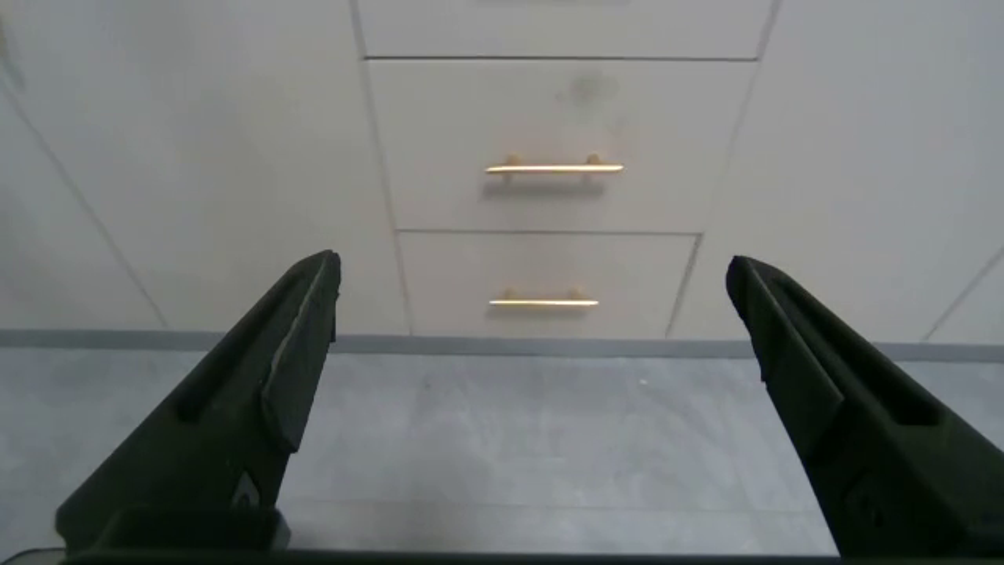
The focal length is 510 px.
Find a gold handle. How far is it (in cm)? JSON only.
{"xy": [593, 165], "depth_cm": 64.7}
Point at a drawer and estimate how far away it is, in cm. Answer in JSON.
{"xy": [622, 272], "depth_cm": 79.7}
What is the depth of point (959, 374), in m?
0.94
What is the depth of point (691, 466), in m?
0.78
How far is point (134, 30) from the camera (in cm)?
52.9
